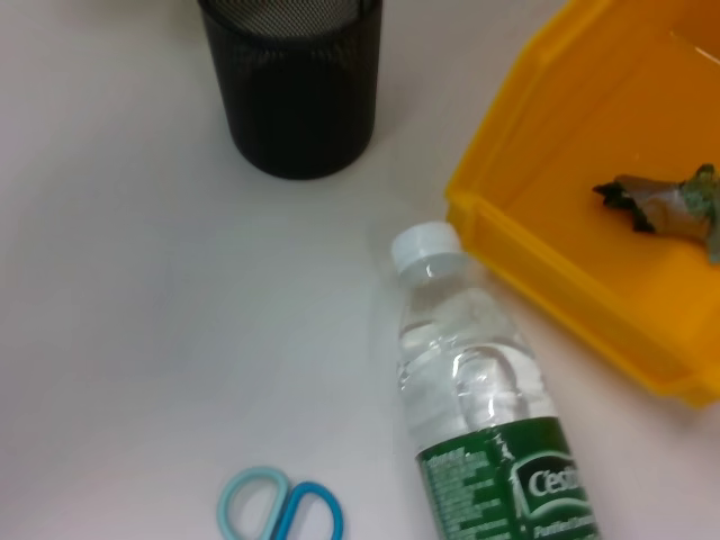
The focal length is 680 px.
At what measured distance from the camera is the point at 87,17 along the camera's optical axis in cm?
40.3

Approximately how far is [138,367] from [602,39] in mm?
252

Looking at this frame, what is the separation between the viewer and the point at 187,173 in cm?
36.0

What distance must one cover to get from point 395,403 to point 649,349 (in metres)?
0.111

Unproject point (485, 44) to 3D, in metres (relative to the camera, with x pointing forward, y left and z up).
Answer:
(0.406, -0.070, 0.134)

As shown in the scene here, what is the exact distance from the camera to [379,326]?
1.076ft

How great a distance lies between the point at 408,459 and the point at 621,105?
0.233 m

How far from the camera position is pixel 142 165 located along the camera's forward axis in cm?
36.1

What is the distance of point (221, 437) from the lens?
0.303m

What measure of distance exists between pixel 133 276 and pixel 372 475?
15.0cm

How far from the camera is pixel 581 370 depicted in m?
0.323

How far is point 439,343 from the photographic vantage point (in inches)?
11.27

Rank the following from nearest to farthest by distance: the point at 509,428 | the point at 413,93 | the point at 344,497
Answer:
1. the point at 509,428
2. the point at 344,497
3. the point at 413,93

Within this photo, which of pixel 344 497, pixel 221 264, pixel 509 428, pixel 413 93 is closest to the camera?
pixel 509 428

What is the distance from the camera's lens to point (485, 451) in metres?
0.249

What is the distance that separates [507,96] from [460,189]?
0.155ft

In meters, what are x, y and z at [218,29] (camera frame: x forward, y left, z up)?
(0.280, 0.061, 0.099)

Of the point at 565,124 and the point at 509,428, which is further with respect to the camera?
the point at 565,124

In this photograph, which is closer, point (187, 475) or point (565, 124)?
point (187, 475)

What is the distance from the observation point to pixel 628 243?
351 mm

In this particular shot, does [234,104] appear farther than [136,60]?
No

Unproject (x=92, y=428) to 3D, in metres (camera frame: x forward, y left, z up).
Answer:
(0.303, 0.121, -0.069)

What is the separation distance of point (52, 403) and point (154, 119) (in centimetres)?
15.9
